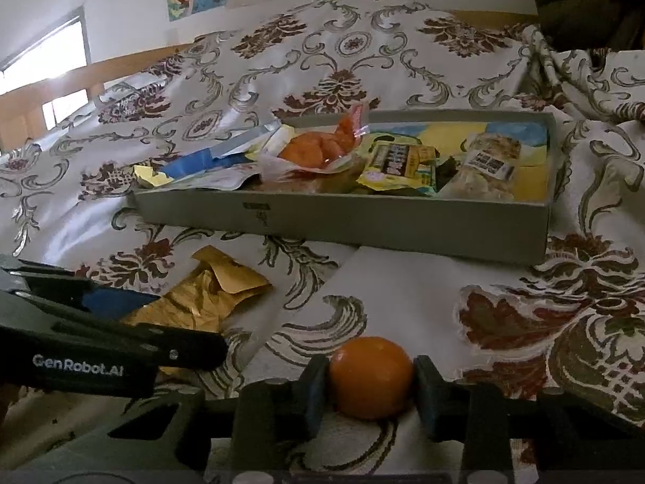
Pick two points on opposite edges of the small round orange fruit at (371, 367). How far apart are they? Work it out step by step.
True size ≈ 3.1 cm
Edge pixels: (371, 336), (371, 421)
Size in the image = 421 - 336 = 85 px
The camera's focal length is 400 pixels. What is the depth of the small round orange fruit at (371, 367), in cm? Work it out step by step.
Depth = focal length · true size / size in the image = 400 · 3.1 / 85 = 14.6 cm
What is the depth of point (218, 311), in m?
0.215
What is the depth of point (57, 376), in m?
0.095
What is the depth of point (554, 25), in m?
0.649
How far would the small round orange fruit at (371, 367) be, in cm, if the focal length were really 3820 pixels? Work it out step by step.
Depth = focal length · true size / size in the image = 3820 · 3.1 / 85 = 139.3 cm
